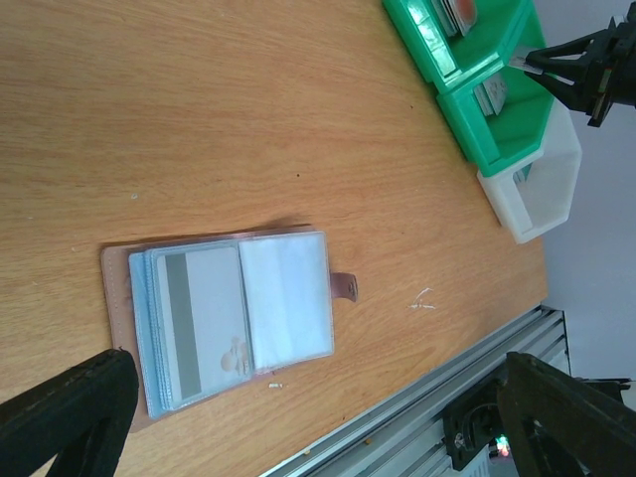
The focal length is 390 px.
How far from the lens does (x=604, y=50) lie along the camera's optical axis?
0.402 meters

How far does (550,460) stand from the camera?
7.9 centimetres

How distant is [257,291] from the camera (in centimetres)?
26.8

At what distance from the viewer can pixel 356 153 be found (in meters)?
0.358

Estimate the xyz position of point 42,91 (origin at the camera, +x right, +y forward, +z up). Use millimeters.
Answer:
(-142, 201, 75)

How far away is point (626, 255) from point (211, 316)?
669mm

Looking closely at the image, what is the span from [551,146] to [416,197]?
29.5cm

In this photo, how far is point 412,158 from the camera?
41.7 centimetres

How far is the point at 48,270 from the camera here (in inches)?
7.81

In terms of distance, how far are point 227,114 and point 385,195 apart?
0.579ft

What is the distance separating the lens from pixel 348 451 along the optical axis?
13.14 inches

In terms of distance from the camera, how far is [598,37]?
420 millimetres

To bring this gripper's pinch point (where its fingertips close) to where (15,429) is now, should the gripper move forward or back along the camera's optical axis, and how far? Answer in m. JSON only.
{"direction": "back", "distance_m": 0.036}

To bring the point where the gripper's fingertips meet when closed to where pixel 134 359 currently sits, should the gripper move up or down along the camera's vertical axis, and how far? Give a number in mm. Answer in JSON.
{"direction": "down", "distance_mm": 36}

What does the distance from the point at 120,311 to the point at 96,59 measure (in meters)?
0.143

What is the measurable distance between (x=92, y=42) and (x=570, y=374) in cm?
83.9

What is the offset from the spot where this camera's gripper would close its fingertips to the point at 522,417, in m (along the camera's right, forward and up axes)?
(0.044, -0.012, -0.005)

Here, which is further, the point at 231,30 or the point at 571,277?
the point at 571,277

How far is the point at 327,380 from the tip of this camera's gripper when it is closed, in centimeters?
23.9

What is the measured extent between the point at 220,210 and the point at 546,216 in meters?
0.447

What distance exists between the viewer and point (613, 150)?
0.601 m

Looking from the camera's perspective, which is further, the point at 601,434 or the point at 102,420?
the point at 102,420

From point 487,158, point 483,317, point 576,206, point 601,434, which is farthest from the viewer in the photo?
point 576,206

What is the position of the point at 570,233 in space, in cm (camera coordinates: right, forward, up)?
(43.9, 66.1, 0.4)

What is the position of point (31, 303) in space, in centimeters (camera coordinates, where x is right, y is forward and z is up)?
(-14.2, 19.3, -3.4)

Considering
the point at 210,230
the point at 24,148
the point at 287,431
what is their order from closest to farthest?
the point at 24,148
the point at 210,230
the point at 287,431

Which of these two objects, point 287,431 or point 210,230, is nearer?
point 210,230
